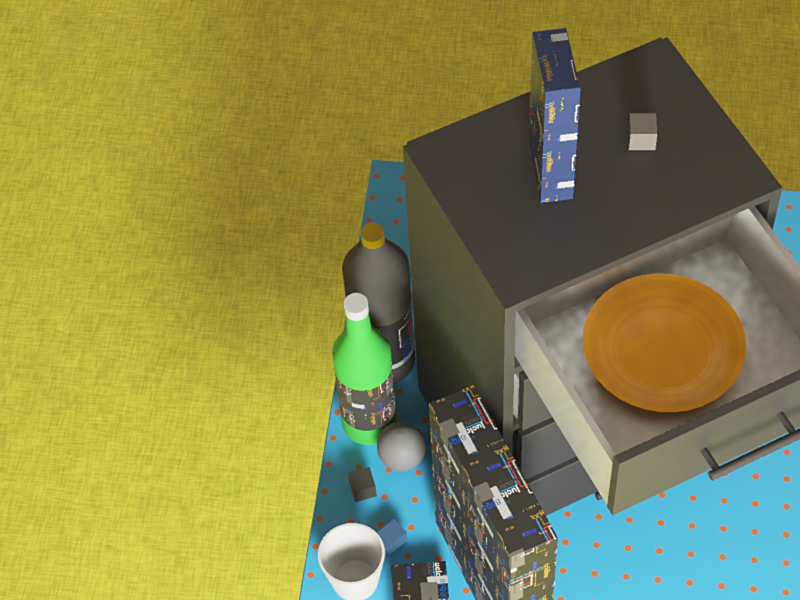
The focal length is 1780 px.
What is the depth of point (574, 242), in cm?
194.6
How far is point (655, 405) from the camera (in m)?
1.962
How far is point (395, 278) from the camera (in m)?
2.299
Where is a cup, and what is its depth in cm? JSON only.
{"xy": [352, 560], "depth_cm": 234.8}
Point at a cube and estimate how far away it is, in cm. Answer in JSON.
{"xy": [362, 484], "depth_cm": 237.9}
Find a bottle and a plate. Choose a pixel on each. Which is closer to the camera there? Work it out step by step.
Bottle: pixel (384, 292), depth ≈ 230.0 cm
Plate: pixel (664, 342), depth ≈ 202.1 cm
Compare the depths: 202.1 < 230.0
Closer: plate
